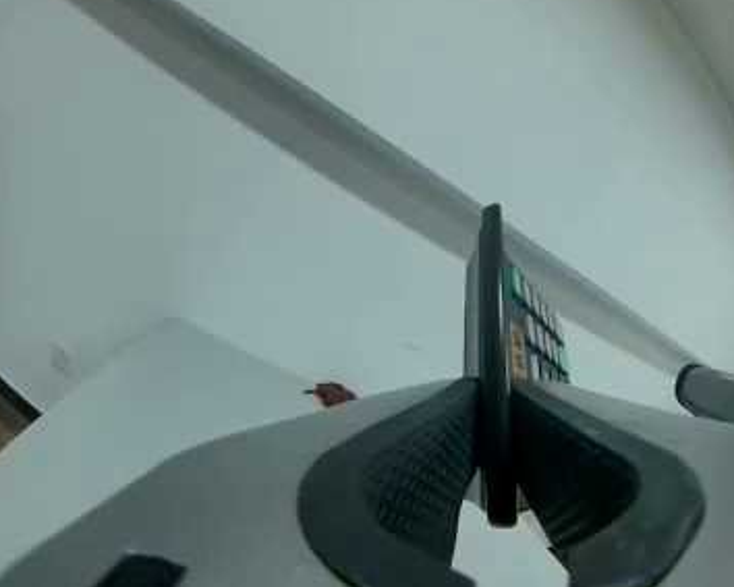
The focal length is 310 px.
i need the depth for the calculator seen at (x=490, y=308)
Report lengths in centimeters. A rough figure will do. Looks like 11 cm.
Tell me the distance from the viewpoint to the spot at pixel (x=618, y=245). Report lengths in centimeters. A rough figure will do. Somewhere near 81 cm.
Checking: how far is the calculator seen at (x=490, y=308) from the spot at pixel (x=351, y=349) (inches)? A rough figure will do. Just about 34 in.
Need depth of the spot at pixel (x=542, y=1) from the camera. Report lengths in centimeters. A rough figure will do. 59 cm from the camera.
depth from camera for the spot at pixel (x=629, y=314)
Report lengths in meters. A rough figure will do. Around 0.90 m.
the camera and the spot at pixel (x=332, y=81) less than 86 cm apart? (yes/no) Yes
